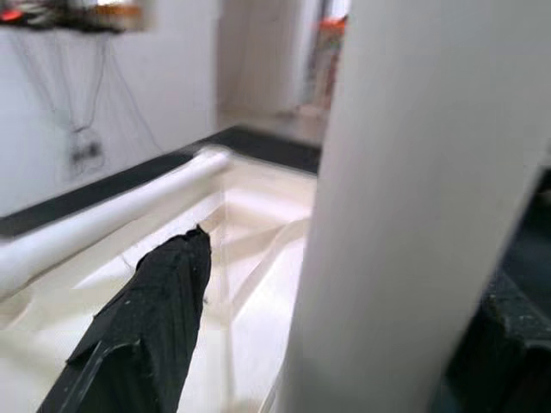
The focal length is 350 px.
Measured from the camera, the spot at (315, 366) is 2.6 in away.
Looking through the camera, the spot at (519, 312) is about 2.4 in away.
In this image, the depth of the spot at (403, 386) is roughly 2.4 in.
In camera coordinates, the spot at (149, 308) has a depth of 2.5 in.
The camera sees the spot at (480, 373) at a depth of 2.4 in.
The scene depth at the spot at (174, 362) is 2.9 in.
